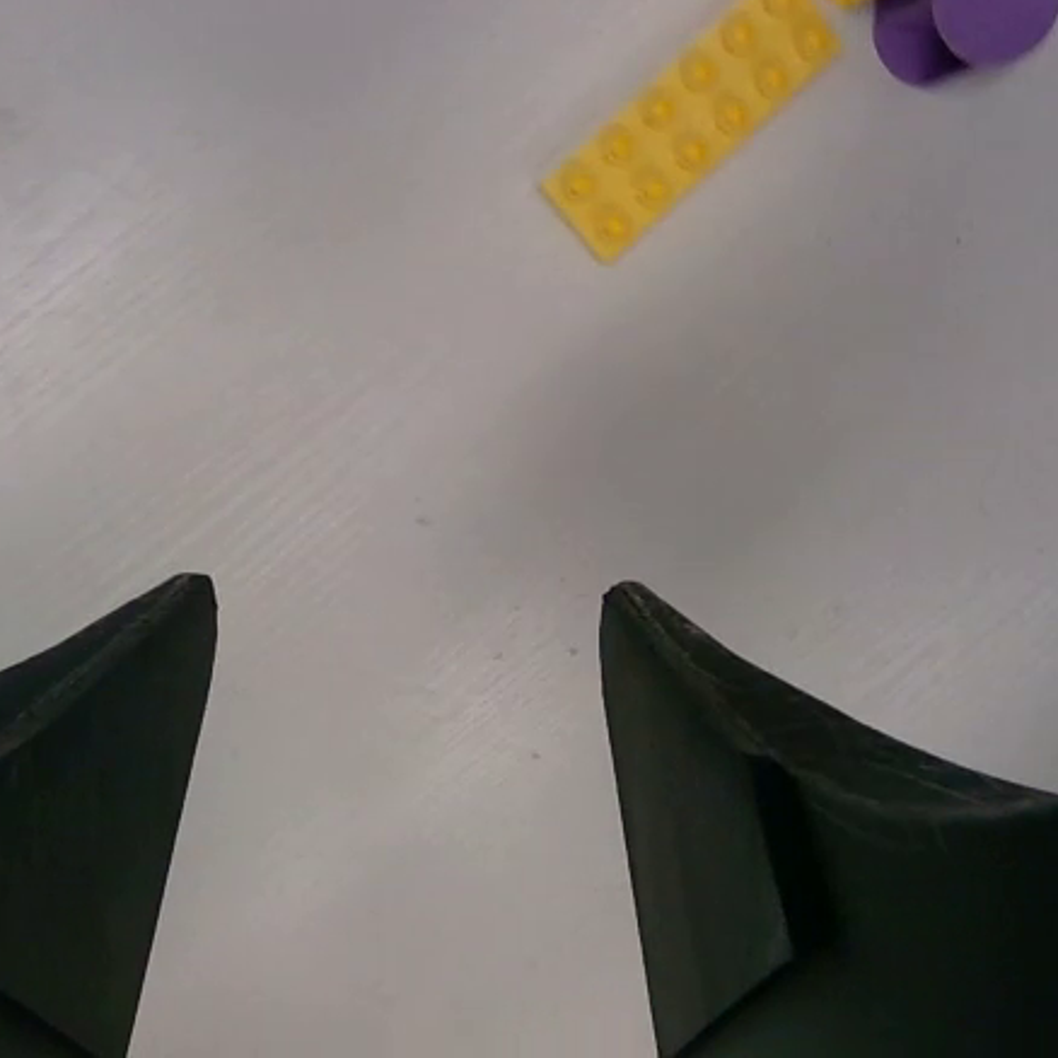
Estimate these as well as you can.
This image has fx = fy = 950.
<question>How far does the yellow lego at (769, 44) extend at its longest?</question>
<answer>9.7 cm</answer>
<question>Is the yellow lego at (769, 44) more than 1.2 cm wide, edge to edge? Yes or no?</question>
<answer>yes</answer>
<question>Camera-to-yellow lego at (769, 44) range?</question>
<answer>28.1 cm</answer>
